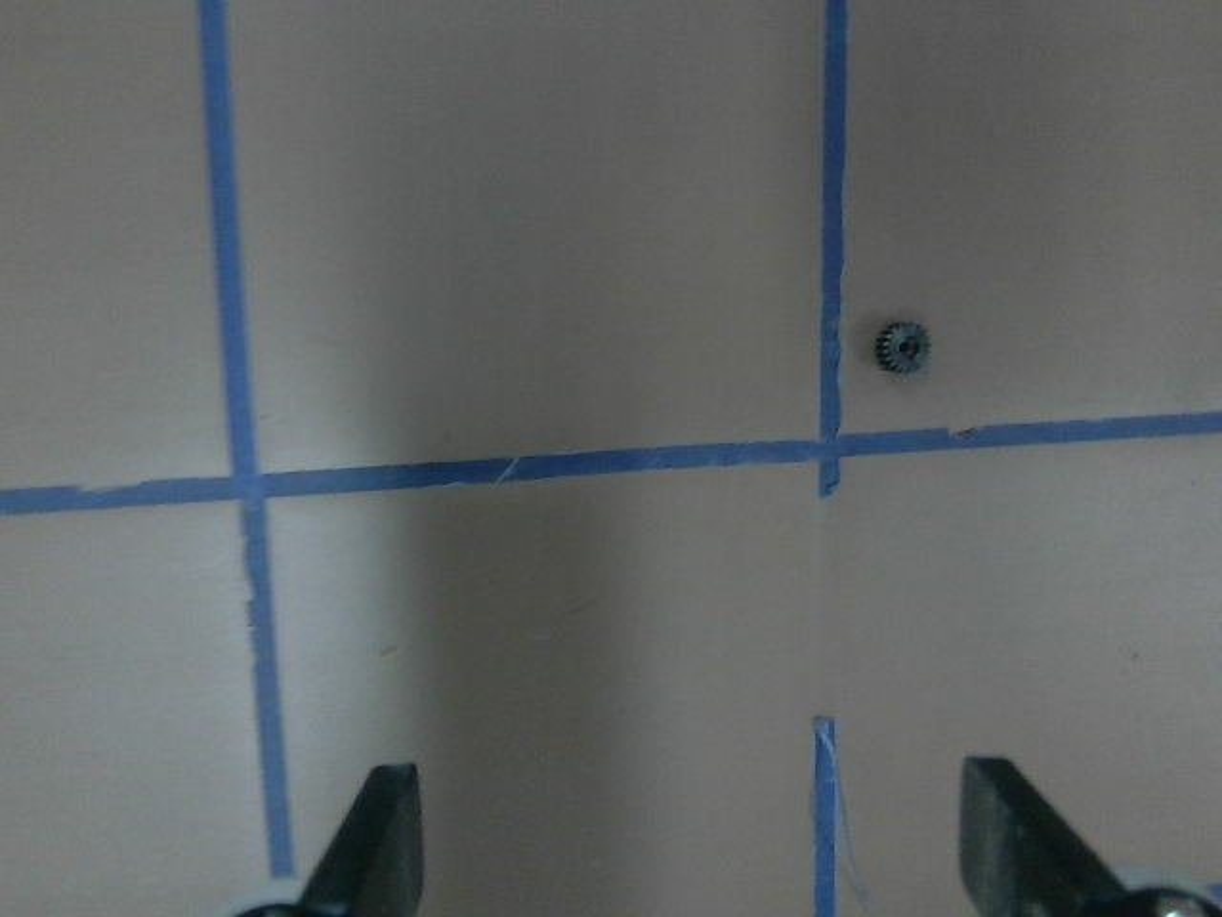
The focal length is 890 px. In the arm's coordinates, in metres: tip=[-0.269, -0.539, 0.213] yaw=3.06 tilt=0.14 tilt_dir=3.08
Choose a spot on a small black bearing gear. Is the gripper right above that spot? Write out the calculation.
Small black bearing gear: at (902, 344)
Spot straight below the gripper: (577, 542)
Offset right in the picture ≈ 0.142 m
Offset up in the picture ≈ 0.080 m
Picture right, in the arm's axes = (cos(yaw), sin(yaw)) = (cos(3.06), sin(3.06)) = (-0.997, 0.082)
Picture up, in the arm's axes = (-sin(yaw), cos(yaw)) = (-0.082, -0.997)
Move = offset right × picture right + offset up × picture up = 0.142 × (-0.997, 0.082) + 0.080 × (-0.082, -0.997) = (-0.148, -0.068) m
Target = tip + move = (-0.269, -0.539) + (-0.148, -0.068) = (-0.417, -0.607) m
Distance to move = √((-0.148)² + (-0.068)²) = 0.163 m
Lined up (within 0.02 m)? 0.163 ≥ 0.02, so no
